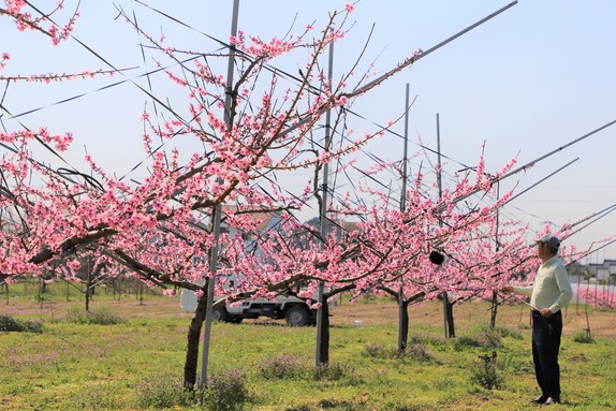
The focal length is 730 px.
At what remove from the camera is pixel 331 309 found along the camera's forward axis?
4048 centimetres

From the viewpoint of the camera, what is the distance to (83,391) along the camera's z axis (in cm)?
1053

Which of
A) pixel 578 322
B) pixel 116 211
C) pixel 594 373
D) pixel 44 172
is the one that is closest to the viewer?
pixel 116 211

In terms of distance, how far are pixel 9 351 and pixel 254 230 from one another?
8.01m

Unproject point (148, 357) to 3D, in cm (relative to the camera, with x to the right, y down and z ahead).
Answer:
(-330, 316, 1517)

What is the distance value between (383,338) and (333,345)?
3.22m

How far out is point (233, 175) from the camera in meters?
5.24

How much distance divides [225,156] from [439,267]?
13.0 meters

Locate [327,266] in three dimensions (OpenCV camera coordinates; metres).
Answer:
(0.27, 0.83, 9.84)

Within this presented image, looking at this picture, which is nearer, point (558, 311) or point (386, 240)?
point (558, 311)

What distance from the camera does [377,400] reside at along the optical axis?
9103 mm

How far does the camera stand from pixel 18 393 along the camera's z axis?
1054 cm

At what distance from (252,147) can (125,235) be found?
6.10 ft

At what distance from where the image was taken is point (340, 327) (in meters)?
27.0

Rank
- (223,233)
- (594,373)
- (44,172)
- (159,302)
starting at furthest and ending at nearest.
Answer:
1. (159,302)
2. (594,373)
3. (223,233)
4. (44,172)

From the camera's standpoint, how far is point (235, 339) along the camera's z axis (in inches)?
794

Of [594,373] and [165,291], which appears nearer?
[165,291]

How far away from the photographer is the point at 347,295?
56433mm

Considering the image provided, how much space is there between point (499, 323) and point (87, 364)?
2062cm

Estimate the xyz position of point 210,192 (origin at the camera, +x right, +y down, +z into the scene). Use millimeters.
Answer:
(-750, -99, 5635)

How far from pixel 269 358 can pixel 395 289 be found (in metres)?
4.42

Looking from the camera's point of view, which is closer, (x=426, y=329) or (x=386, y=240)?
(x=386, y=240)

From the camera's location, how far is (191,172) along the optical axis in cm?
575
